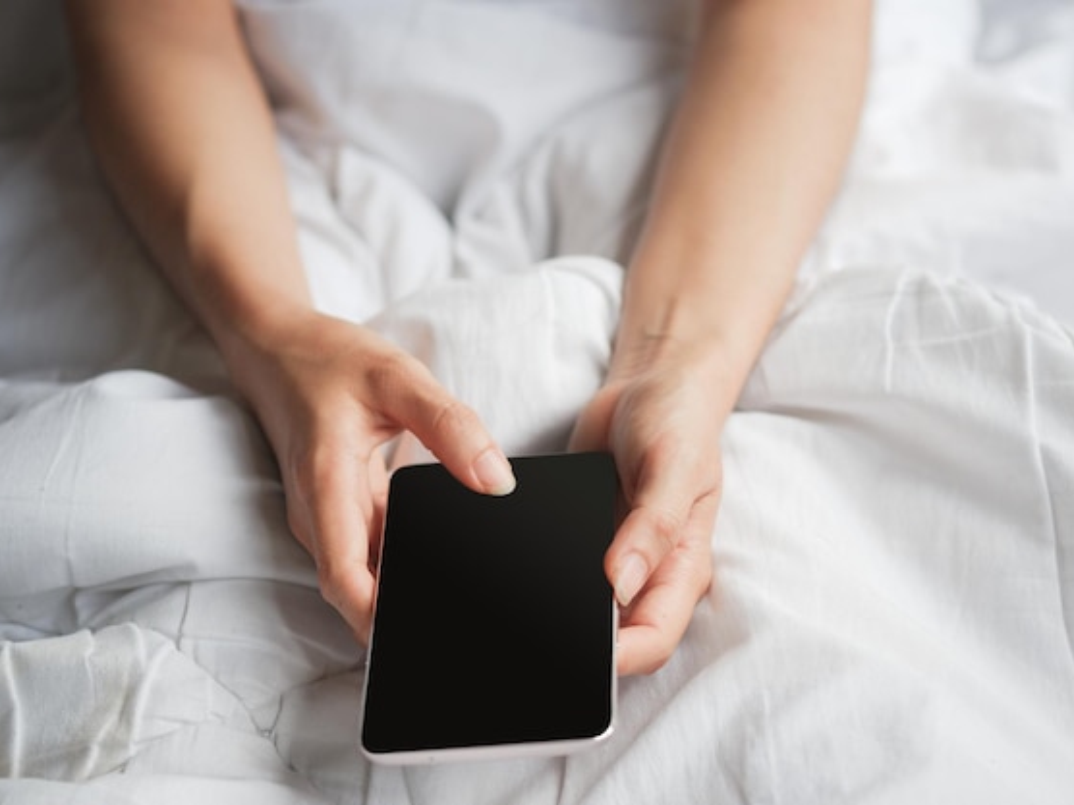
The distance between the lens and the smartphone is 52.3 cm.
Side to side, the width of the smartphone is about 7.5 cm.
